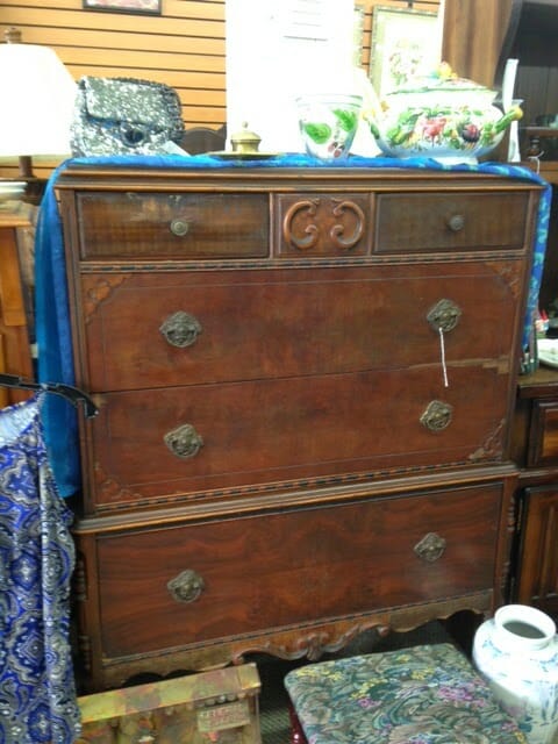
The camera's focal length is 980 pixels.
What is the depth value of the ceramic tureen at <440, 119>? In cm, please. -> Approx. 202.4 centimeters.
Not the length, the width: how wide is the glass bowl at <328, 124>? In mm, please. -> Approx. 133 millimeters.
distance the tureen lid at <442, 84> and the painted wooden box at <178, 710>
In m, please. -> Approx. 1.367 meters.
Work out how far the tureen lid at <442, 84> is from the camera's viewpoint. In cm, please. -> Approx. 203.3 centimeters.
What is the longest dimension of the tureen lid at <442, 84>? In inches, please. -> Approx. 8.6 inches.
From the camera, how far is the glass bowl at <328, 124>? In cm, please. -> Approx. 199.3 centimeters.
